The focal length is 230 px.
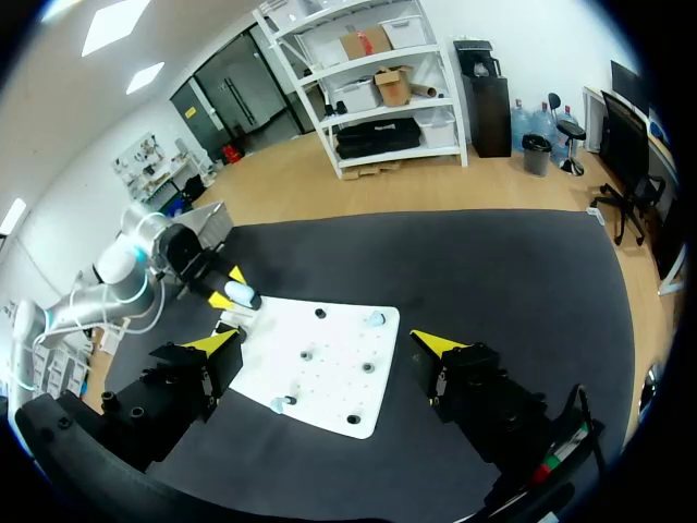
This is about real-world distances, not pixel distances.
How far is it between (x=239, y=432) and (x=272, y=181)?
9.029 feet

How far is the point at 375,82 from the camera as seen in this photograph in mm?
1322

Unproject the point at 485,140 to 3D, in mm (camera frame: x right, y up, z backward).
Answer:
(1230, 931, -1407)

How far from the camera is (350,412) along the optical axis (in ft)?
0.674

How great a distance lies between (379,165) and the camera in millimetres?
1903

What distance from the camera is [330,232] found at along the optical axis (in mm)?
421

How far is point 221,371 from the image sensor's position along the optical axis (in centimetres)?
7.7

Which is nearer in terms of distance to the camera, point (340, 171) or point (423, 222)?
point (423, 222)

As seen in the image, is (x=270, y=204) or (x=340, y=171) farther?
(x=270, y=204)

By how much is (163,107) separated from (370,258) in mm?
5314

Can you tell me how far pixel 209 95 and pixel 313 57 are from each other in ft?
9.532

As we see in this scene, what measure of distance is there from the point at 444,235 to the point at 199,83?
4867 millimetres

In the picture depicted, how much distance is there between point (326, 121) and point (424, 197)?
0.969 meters

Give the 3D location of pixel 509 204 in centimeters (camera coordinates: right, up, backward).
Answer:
(113.3, 32.5, -115.1)

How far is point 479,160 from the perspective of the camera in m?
1.524

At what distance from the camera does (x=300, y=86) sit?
1428mm

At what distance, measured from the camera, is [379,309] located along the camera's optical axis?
27.8 centimetres

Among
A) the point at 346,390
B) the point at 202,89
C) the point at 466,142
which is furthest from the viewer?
the point at 202,89

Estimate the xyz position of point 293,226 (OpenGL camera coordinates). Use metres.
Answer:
(-0.085, 0.060, -0.481)

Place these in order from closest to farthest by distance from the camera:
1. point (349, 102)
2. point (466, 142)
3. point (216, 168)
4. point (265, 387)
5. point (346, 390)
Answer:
point (346, 390) → point (265, 387) → point (349, 102) → point (466, 142) → point (216, 168)

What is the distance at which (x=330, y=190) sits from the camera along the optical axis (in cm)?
201.0

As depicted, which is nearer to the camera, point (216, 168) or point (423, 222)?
point (423, 222)

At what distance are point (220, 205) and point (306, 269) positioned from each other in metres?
0.340
